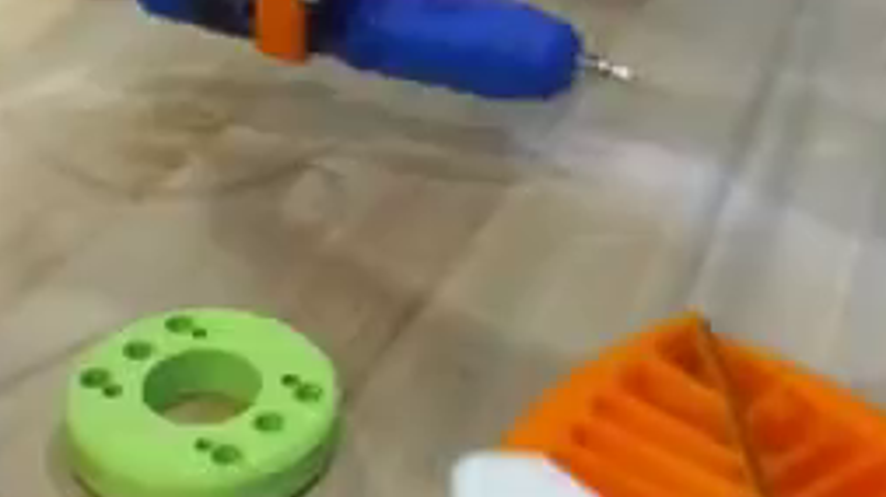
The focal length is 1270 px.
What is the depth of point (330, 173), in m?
0.564
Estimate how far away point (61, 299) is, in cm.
48.0
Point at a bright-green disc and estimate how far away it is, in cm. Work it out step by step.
Pixel: (204, 393)
Edges: (68, 416), (337, 416)
Apparent size = 337 − 68 = 269 px
Physical size ≈ 8.4 cm
Distance from the camera = focal length × physical size ÷ apparent size = 1270 × 8.4 ÷ 269 = 39.7 cm
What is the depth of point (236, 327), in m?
0.435
